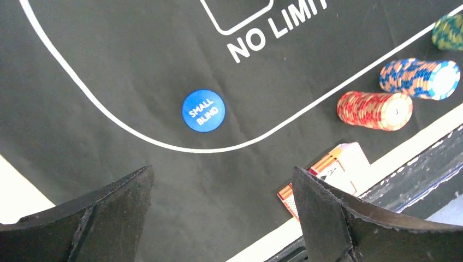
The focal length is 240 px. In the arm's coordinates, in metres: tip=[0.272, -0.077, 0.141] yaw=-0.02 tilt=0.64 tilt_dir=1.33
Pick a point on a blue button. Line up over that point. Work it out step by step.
Blue button: pixel (203, 108)
Where the gripper would land: (208, 129)
Offset right in the picture ≈ -0.005 m
Offset up in the picture ≈ 0.024 m
Picture right, in the arm's axes = (cos(yaw), sin(yaw)) = (cos(-0.02), sin(-0.02)) = (1.000, -0.020)
Picture up, in the arm's axes = (-sin(yaw), cos(yaw)) = (0.020, 1.000)
Move = offset right × picture right + offset up × picture up = -0.005 × (1.000, -0.020) + 0.024 × (0.020, 1.000) = (-0.005, 0.024) m
New position = tip + move = (0.272, -0.077) + (-0.005, 0.024) = (0.267, -0.053) m
Distance to move = √((-0.005)² + 0.024²) = 0.025 m
Lined up before the move (within 0.02 m)? 0.025 ≥ 0.02, so no
